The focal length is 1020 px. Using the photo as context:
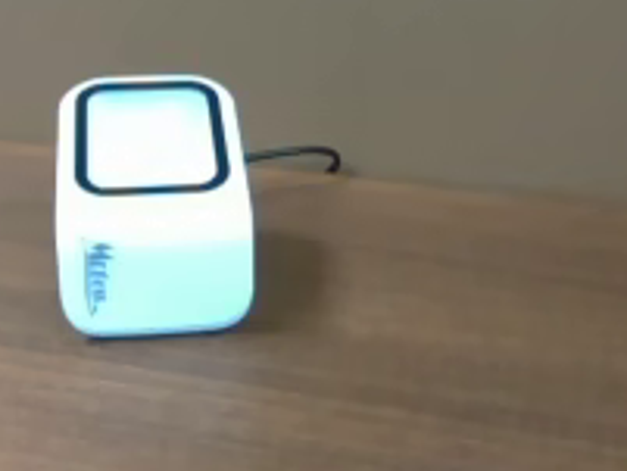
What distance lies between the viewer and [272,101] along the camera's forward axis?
64.1 centimetres

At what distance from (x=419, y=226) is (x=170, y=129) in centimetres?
16.6

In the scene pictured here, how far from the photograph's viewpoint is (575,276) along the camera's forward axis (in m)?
0.543

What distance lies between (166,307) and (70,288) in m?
0.045

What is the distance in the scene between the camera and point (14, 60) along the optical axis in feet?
2.168

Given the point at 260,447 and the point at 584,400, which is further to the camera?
the point at 584,400

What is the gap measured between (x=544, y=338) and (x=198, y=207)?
0.176m

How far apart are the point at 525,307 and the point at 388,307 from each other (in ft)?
0.228

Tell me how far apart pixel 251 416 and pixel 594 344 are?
6.71 inches

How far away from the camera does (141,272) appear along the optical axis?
0.463m

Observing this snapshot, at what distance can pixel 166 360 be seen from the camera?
46.3cm

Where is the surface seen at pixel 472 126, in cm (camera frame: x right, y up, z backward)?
(9.8, 6.8, -62.5)

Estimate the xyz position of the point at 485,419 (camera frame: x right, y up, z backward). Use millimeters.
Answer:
(72, -77, -432)

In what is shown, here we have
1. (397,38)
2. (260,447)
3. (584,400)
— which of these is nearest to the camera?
(260,447)

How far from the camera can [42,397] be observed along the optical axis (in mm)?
435

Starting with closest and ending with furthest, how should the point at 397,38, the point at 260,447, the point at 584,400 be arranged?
1. the point at 260,447
2. the point at 584,400
3. the point at 397,38

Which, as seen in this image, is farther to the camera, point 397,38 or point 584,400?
point 397,38

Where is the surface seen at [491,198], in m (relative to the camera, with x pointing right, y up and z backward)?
(0.109, 0.024, -0.628)

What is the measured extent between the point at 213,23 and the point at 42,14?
114 mm

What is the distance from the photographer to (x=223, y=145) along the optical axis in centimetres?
50.0

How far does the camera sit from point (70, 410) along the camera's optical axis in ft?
1.400

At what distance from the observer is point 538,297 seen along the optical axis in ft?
1.712
